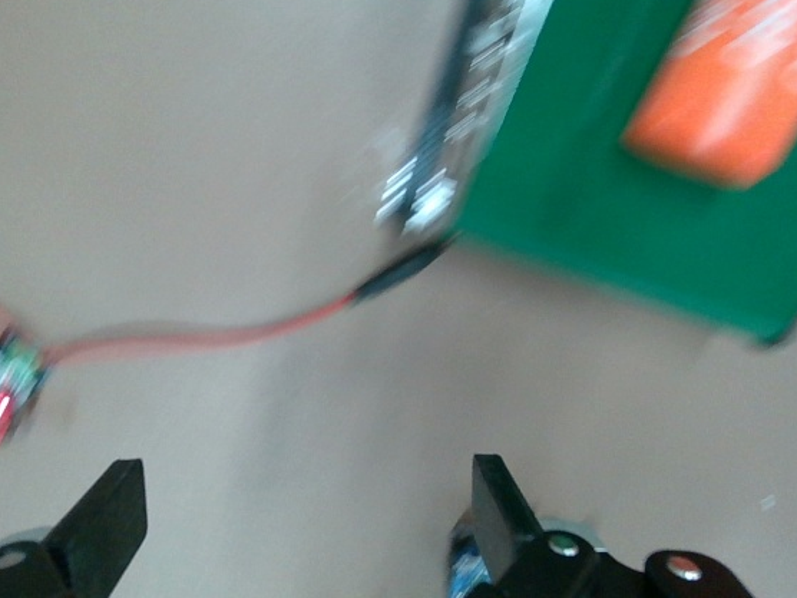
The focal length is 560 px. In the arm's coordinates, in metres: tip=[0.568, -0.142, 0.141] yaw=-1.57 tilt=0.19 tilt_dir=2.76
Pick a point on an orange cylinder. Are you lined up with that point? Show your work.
Orange cylinder: pixel (717, 118)
Going straight down, the gripper lands at: (347, 300)
Error right in the image ≈ 0.140 m
Error up in the image ≈ 0.097 m
Image right, in the arm's axes = (cos(yaw), sin(yaw)) = (cos(-1.57), sin(-1.57)) = (0.001, -1.000)
Image up, in the arm's axes = (-sin(yaw), cos(yaw)) = (1.000, 0.001)
Move = error right * image right + error up * image up = 0.140 * (0.001, -1.000) + 0.097 * (1.000, 0.001) = (0.097, -0.140) m
New position = tip + move = (0.568, -0.142) + (0.097, -0.140) = (0.665, -0.282) m
Distance to move = sqrt(0.097^2 + (-0.140)^2) = 0.170 m
Lined up (within 0.02 m)? 0.170 >= 0.02, so no
